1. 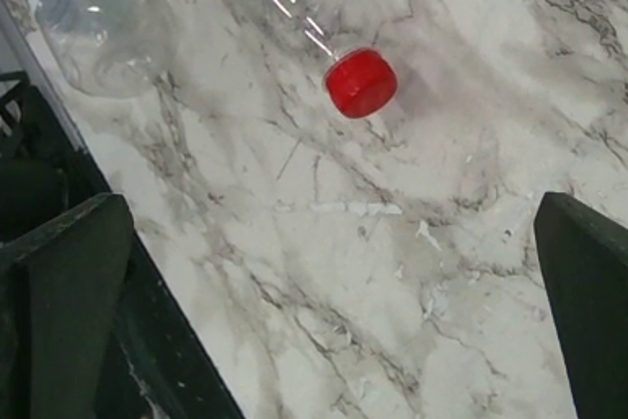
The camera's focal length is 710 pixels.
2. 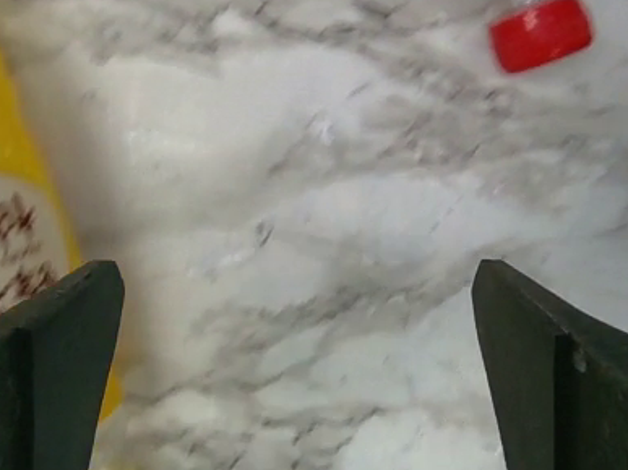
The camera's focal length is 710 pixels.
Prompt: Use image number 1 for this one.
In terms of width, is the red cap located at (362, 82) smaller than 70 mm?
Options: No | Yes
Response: Yes

